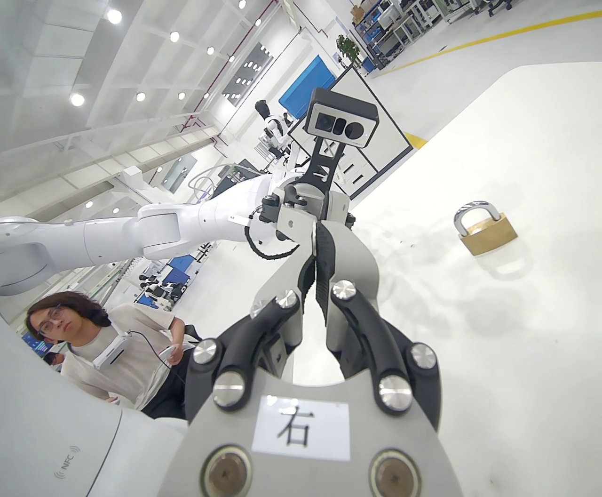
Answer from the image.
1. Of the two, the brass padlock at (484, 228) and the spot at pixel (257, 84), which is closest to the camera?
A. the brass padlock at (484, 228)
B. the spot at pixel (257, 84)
A. the brass padlock at (484, 228)
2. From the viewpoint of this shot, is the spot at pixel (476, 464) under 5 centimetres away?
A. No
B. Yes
A. No
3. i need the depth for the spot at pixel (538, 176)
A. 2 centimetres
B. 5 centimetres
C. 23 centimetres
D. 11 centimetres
C. 23 centimetres
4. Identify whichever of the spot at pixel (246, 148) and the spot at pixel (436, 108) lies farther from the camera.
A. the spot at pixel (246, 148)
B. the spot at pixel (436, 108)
A. the spot at pixel (246, 148)
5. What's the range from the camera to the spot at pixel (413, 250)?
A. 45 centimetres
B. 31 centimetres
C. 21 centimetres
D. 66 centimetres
B. 31 centimetres
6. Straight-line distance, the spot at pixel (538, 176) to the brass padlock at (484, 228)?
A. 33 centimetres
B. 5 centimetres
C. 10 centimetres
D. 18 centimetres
C. 10 centimetres
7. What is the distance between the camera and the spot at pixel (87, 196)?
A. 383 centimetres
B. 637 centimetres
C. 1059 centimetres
A. 383 centimetres
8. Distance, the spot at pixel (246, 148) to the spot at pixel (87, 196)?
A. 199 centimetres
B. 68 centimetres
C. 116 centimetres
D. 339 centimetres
D. 339 centimetres
